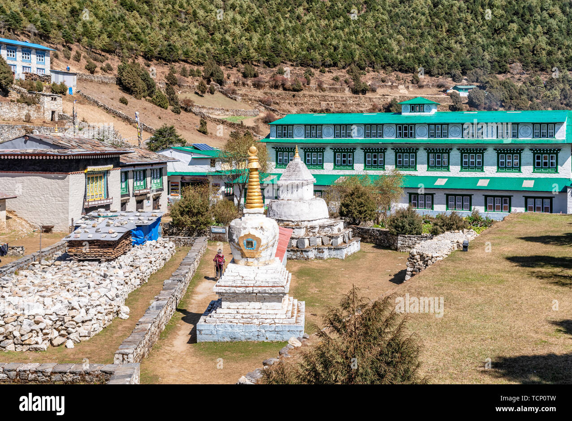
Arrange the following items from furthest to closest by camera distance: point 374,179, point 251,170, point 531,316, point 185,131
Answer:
point 185,131 → point 374,179 → point 251,170 → point 531,316

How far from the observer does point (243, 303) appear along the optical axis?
16678 millimetres

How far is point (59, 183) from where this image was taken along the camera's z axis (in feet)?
104

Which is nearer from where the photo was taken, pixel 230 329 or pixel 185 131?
pixel 230 329

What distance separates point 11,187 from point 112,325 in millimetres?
19338

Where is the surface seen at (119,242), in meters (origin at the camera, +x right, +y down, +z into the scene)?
(-7.43, 1.41, 24.43)

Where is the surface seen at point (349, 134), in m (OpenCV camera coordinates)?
(5.71, -6.89, 49.63)

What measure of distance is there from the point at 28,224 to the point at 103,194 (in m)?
5.48

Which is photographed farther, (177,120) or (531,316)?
(177,120)

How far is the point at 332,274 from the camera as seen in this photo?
1058 inches

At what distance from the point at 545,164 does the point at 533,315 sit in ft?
102

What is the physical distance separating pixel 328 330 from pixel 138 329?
5.27 metres

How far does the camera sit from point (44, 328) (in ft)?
48.7

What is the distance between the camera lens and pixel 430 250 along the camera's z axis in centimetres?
2490

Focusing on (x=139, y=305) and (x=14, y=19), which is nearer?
(x=139, y=305)

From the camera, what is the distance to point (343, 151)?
49262 mm

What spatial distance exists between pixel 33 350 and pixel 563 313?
14205mm

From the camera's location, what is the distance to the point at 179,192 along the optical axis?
52.9m

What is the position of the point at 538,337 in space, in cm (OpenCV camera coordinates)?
(607, 305, 1316)

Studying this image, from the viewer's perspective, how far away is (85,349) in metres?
14.6

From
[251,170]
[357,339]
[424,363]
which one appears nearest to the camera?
[357,339]

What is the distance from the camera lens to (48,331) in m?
14.8

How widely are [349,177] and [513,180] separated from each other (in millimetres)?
12649
